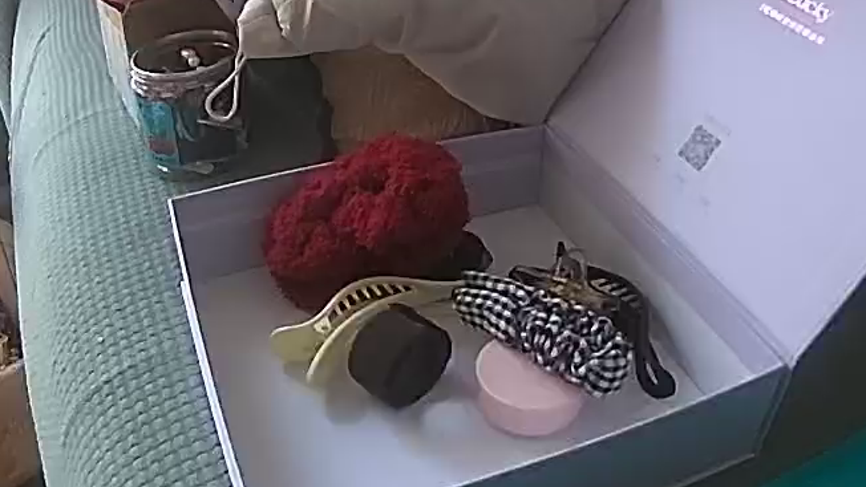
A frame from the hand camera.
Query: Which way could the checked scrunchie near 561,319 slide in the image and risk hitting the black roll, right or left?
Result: Left
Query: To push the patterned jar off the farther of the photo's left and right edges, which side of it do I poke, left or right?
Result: Left
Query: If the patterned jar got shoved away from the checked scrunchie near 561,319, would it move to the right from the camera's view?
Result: No
